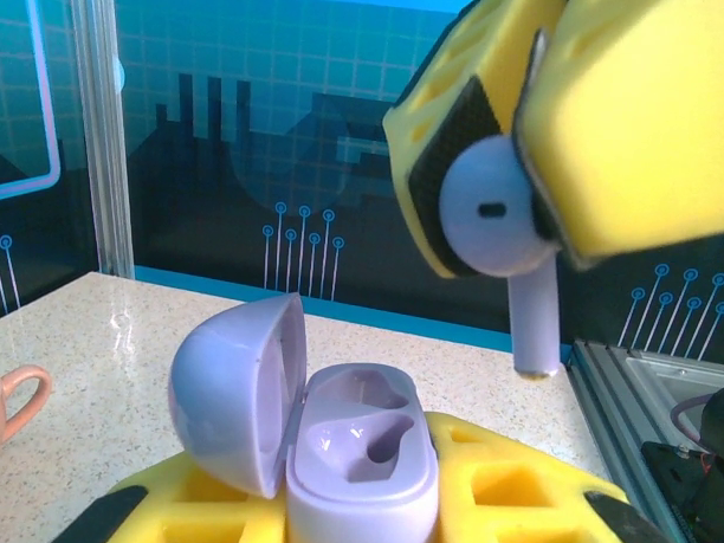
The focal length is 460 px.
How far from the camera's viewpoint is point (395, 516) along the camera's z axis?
0.05 meters

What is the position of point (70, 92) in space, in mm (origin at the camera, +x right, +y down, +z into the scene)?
(-398, -244, 618)

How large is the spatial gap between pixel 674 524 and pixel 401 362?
301 mm

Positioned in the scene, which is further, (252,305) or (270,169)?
(270,169)

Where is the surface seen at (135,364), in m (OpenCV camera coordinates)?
(-0.252, 0.104, 0.506)

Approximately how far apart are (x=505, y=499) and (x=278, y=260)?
2.187 feet

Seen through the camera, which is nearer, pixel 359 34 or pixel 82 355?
pixel 82 355

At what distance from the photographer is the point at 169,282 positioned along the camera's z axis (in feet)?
2.44

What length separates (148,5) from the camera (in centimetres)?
61.0

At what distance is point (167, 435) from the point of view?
416 millimetres

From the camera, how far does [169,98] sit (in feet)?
2.14

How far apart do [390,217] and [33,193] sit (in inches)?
18.70

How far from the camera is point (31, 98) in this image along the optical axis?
563 mm

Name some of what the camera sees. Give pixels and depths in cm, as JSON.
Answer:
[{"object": "lilac earbud", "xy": [490, 207], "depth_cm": 4.9}, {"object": "lilac charging case", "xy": [360, 456], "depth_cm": 6.2}]

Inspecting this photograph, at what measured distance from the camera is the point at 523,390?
21.49 inches

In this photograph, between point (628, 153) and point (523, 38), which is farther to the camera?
point (523, 38)

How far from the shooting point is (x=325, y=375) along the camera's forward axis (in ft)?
0.28

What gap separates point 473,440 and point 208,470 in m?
0.04
